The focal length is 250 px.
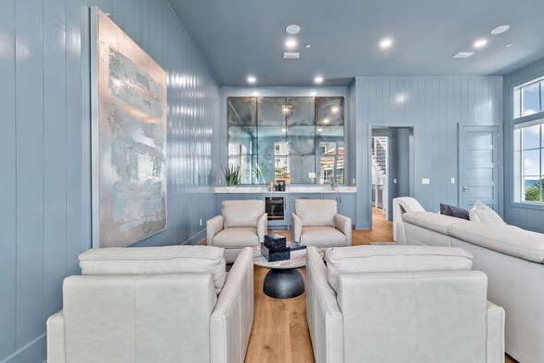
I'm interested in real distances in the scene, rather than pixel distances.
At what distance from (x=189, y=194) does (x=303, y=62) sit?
3.03m

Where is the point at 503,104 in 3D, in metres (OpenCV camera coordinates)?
(4.80, -1.59, 5.10)

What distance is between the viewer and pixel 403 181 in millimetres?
6102

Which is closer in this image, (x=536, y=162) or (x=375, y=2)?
(x=375, y=2)

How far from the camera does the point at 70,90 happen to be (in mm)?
1697

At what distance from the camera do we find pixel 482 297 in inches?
41.6

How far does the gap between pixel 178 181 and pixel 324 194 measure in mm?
3112

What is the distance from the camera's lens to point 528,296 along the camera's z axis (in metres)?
1.29

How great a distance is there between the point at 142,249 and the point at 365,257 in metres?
1.02

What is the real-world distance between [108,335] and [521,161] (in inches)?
271

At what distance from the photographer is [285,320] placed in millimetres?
1974

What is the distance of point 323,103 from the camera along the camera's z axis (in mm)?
5784

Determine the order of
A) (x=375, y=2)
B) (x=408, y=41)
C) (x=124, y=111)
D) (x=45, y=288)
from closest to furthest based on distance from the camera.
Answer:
(x=45, y=288)
(x=124, y=111)
(x=375, y=2)
(x=408, y=41)

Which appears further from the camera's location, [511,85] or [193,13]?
[511,85]

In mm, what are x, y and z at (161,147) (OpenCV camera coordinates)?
(-1179, -368, 2763)

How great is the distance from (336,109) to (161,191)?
4.41 metres

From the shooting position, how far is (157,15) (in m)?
2.84

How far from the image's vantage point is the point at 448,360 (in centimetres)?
107

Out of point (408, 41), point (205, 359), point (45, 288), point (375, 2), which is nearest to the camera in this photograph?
point (205, 359)

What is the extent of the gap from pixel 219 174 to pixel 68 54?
3.98 m

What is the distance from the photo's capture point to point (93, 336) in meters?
1.07

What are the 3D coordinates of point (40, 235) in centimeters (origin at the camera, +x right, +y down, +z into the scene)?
(-132, 31, 150)

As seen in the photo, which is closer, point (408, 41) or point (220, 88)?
point (408, 41)
